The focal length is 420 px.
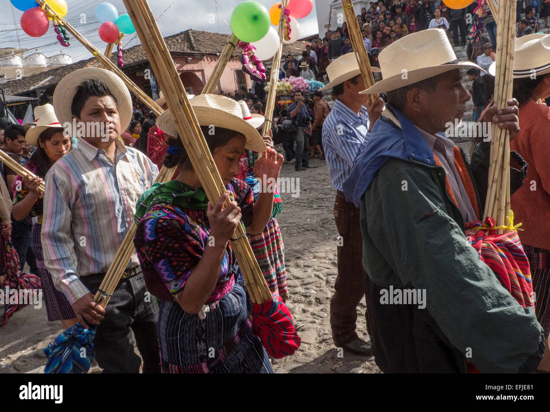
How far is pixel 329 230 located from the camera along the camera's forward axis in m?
6.44

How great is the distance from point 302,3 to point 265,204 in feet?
7.00

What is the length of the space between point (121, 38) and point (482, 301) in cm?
379

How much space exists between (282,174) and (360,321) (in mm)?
7992

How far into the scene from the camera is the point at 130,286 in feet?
7.93

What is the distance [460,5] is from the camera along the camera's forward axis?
10.2 ft

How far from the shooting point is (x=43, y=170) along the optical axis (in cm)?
334

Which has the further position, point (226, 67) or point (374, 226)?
point (226, 67)

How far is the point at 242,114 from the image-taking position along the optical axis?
2.14m

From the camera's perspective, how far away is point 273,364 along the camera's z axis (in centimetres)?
333

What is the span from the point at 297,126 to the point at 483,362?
1104 centimetres

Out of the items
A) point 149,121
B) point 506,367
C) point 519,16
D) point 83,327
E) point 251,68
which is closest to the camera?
point 506,367

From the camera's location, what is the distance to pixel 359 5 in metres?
22.3

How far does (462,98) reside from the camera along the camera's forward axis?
1.71m

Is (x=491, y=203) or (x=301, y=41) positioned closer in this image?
(x=491, y=203)

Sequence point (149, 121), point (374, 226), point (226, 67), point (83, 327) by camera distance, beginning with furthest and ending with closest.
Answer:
point (226, 67) > point (149, 121) > point (83, 327) > point (374, 226)

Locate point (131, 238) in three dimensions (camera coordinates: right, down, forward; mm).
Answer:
(-778, 178, 2272)

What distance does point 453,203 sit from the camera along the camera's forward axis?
5.12 ft

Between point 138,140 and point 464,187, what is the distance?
340 inches

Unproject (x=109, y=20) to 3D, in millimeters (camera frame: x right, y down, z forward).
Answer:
(-1563, -1747, 3953)

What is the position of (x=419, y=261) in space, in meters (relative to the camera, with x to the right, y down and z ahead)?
(0.48, 0.19, 1.40)

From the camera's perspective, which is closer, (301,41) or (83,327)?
(83,327)
